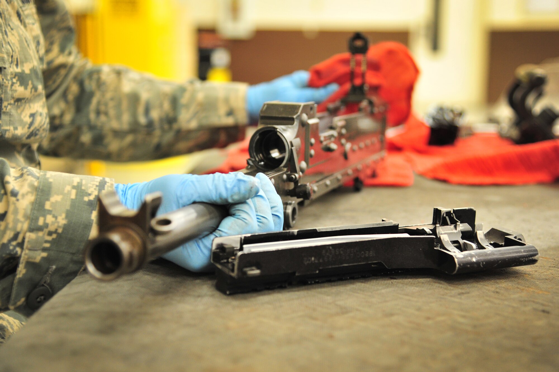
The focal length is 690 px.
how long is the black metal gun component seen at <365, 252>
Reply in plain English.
Estimated 25.0 centimeters.
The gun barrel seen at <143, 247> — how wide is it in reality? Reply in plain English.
Probably around 3.2 centimeters.
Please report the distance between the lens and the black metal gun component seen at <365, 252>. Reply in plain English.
Its depth is about 54.1 centimeters.
